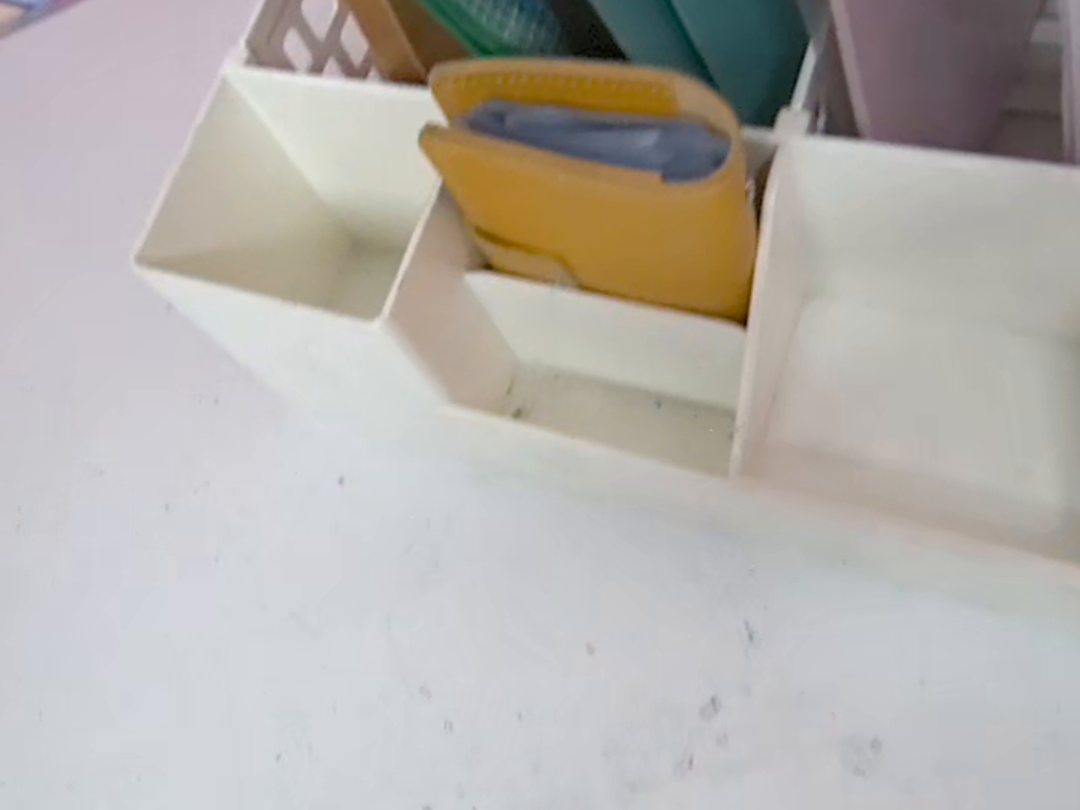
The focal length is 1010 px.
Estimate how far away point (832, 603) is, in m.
0.272
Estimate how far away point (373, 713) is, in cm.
29.9
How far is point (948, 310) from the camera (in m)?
0.257
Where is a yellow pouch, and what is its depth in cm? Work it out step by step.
Position in the image: (594, 184)
Endpoints: (420, 144), (753, 206)
Size in pixels = √((753 - 420)² + (206 - 144)²) = 339 px
Physical size ≈ 7.4 cm
Distance from the camera = focal length · physical size / size in pixels = 1010 · 7.4 / 339 = 22.0 cm
